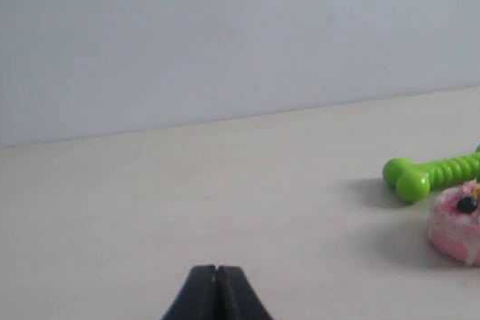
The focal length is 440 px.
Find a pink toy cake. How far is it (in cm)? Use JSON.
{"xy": [466, 221], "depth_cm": 36.0}
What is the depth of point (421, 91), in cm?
67.4
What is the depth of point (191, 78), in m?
0.66
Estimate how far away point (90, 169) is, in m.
0.61
